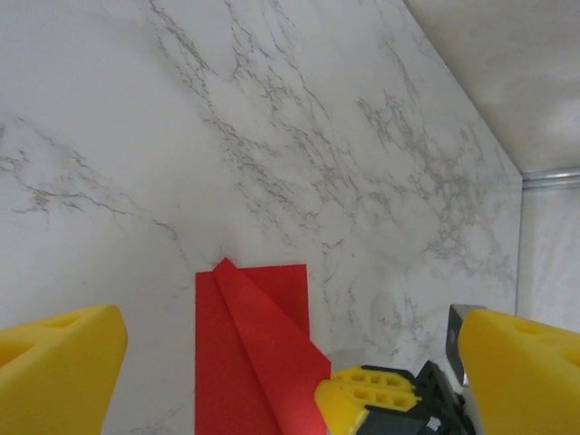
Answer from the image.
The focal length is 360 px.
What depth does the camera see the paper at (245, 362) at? ~24.2 centimeters
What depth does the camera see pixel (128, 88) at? ~19.8 centimeters
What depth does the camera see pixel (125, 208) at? ~19.4 centimeters
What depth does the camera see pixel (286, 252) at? ~27.5 centimeters
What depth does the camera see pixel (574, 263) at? ~67.6 centimeters
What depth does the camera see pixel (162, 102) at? ~21.2 centimeters
